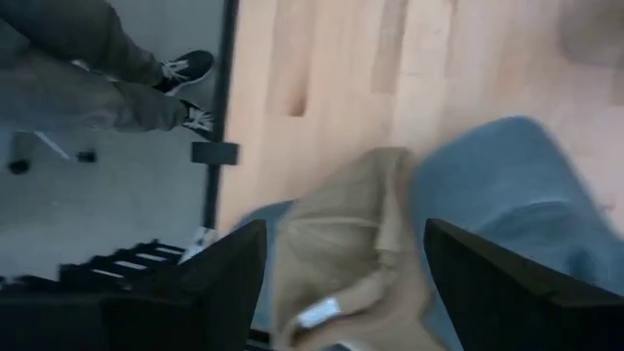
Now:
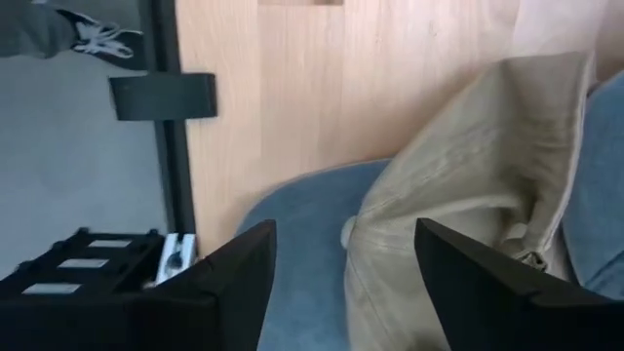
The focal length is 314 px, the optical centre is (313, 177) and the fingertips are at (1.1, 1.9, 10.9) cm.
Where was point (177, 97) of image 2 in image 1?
[220, 154]
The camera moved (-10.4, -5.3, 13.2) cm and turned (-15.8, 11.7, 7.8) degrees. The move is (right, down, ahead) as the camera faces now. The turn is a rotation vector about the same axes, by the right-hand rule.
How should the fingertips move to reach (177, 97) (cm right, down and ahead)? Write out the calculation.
Same point in image 1: (220, 154)
Lens distortion: small
With the camera's turn undone = (220, 154) rotated by (15.8, -11.7, -7.8) degrees = (127, 76)
Shift in x = 127 − 177 = -50 px
Pixels from centre = 127 − 313 = -186 px
Depth = (focal length × move right − pixels from centre × move ahead) / shift = (314 × (-10.4) − (-186) × 13.2) / (-50) = (-3265.6 − (-2455.2)) / (-50) = -810.4 / (-50) = 16.2 cm
Right of the camera = (x − centre x) × depth / focal length = (177 − 313) × 16.2 / 314 = -7.0 cm
Down from the camera = (y − centre y) × depth / focal length = (97 − 177) × 16.2 / 314 = -4.1 cm
Offset = (right, down, depth) − fingertips = (-7.0, -4.1, 16.2) − (1.1, 1.9, 10.9) = (-8.1, -6.0, 5.3) cm
If I closed now, would that point be between the fingertips? no
